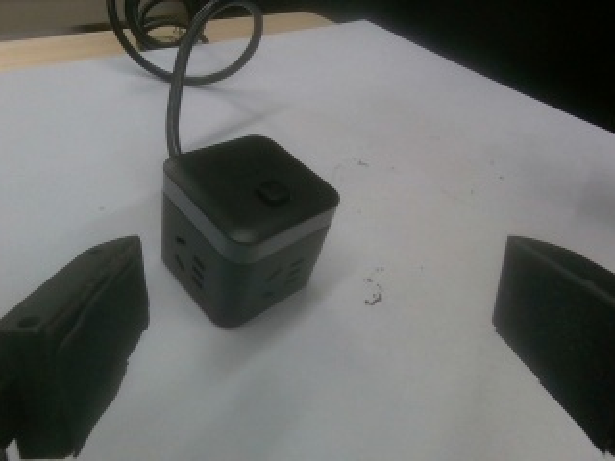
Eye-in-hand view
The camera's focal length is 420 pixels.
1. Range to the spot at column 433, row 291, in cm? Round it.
24
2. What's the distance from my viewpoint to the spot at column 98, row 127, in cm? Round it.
27
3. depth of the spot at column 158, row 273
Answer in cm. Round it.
20
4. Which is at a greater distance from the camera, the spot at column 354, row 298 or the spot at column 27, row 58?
spot at column 27, row 58
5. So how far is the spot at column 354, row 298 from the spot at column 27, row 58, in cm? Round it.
35
